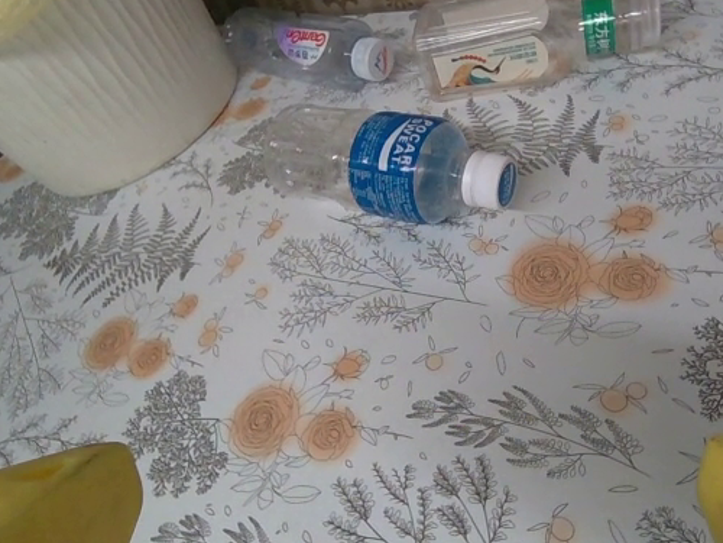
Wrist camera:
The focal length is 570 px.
If the camera swivels sideways, in which direction, right or left, does the cream-labelled bottle seen at x=528, y=34 get centred before it is lost?
1) left 2) right
2
If the image is covered over from the bottom upward, is the cream-labelled bottle seen at x=528, y=34 hidden before the blue-labelled bottle seen at x=405, y=167?
1) no 2) yes
1
If the photo is rotated 90 degrees clockwise, which ends up farther left: the blue-labelled bottle seen at x=405, y=167 or the cream-labelled bottle seen at x=528, y=34?
1) the cream-labelled bottle 2) the blue-labelled bottle
2
In a per-half count of items, which half's total, left or right, does the cream-labelled bottle seen at x=528, y=34 add to?
1) right 2) left
1
